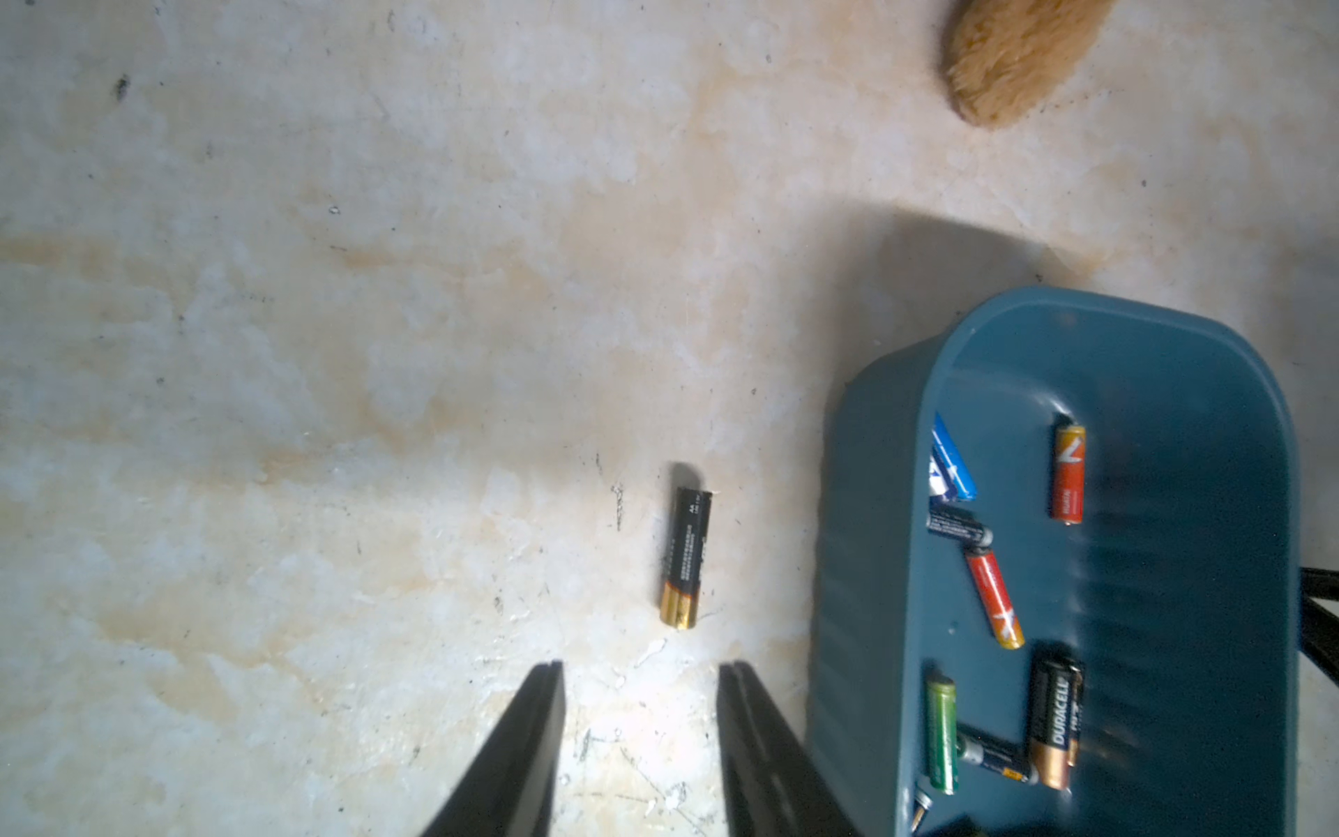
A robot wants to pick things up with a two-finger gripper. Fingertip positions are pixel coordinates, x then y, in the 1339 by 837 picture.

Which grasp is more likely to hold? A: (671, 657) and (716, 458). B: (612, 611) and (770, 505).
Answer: A

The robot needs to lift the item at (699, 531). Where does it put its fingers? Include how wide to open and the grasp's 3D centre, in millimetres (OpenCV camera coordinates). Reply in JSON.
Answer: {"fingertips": [[640, 547], [723, 558]], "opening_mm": 35, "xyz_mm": [12, 49, 184]}

